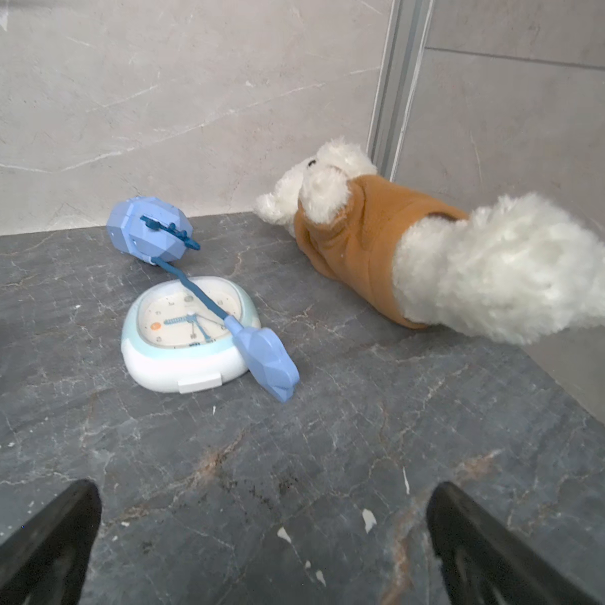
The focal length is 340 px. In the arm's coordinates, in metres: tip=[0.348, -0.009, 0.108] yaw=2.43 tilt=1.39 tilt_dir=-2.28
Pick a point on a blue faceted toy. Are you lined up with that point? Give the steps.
Blue faceted toy: at (148, 228)
Where the gripper would land if lowered straight down: below the picture
Offset right in the picture ≈ -0.100 m
Offset up in the picture ≈ 0.228 m
Picture right, in the arm's axes = (cos(yaw), sin(yaw)) = (cos(2.43), sin(2.43)) = (-0.757, 0.653)
Picture up, in the arm's axes = (-sin(yaw), cos(yaw)) = (-0.653, -0.757)
Move = offset right × picture right + offset up × picture up = -0.100 × (-0.757, 0.653) + 0.228 × (-0.653, -0.757) = (-0.073, -0.238) m
Target = tip + move = (0.348, -0.009) + (-0.073, -0.238) = (0.275, -0.247) m
Distance to move = √((-0.073)² + (-0.238)²) = 0.249 m
Lined up (within 0.02 m)? 0.249 ≥ 0.02, so no
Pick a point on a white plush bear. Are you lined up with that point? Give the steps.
White plush bear: at (379, 247)
Where the gripper would land if lowered straight down: below the picture
Offset right in the picture ≈ 0.086 m
Offset up in the picture ≈ 0.177 m
Picture right, in the arm's axes = (cos(yaw), sin(yaw)) = (cos(2.43), sin(2.43)) = (-0.757, 0.653)
Picture up, in the arm's axes = (-sin(yaw), cos(yaw)) = (-0.653, -0.757)
Move = offset right × picture right + offset up × picture up = 0.086 × (-0.757, 0.653) + 0.177 × (-0.653, -0.757) = (-0.181, -0.078) m
Target = tip + move = (0.348, -0.009) + (-0.181, -0.078) = (0.167, -0.087) m
Distance to move = √((-0.181)² + (-0.078)²) = 0.197 m
Lined up (within 0.02 m)? 0.197 ≥ 0.02, so no
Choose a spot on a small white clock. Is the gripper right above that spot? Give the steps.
Small white clock: at (186, 335)
Where the gripper would land if lowered straight down: below the picture
Offset right in the picture ≈ -0.054 m
Offset up in the picture ≈ 0.137 m
Picture right, in the arm's axes = (cos(yaw), sin(yaw)) = (cos(2.43), sin(2.43)) = (-0.757, 0.653)
Picture up, in the arm's axes = (-sin(yaw), cos(yaw)) = (-0.653, -0.757)
Move = offset right × picture right + offset up × picture up = -0.054 × (-0.757, 0.653) + 0.137 × (-0.653, -0.757) = (-0.049, -0.139) m
Target = tip + move = (0.348, -0.009) + (-0.049, -0.139) = (0.299, -0.148) m
Distance to move = √((-0.049)² + (-0.139)²) = 0.147 m
Lined up (within 0.02 m)? 0.147 ≥ 0.02, so no
